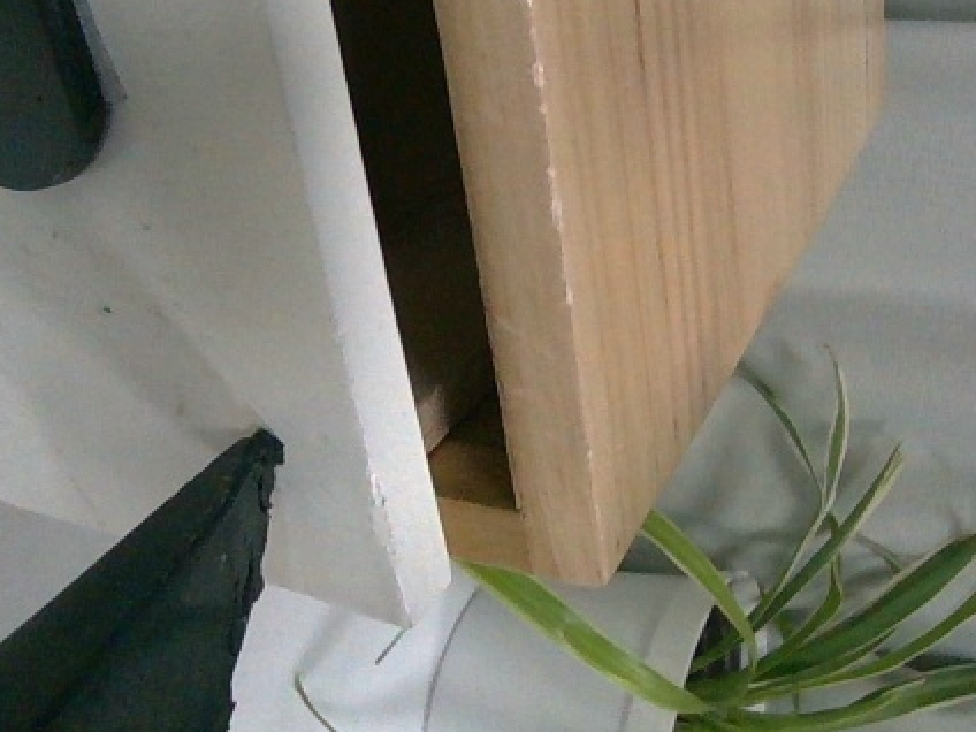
1. How far forward must the end effector still travel before its fingertips draw level with the plant at pixel x=788, y=673?
Approx. 21.4 cm
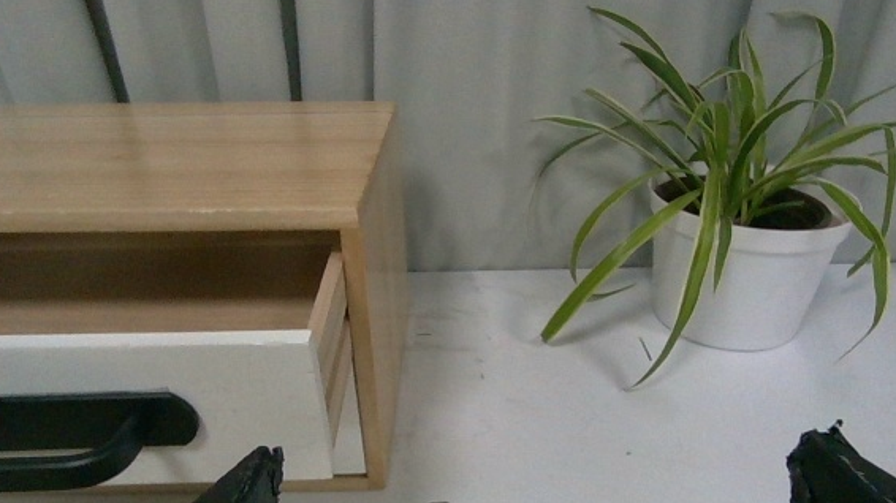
2. How far forward must the end effector still travel before its fingertips draw level with the black handle at pixel x=65, y=440?
Approx. 12.4 cm
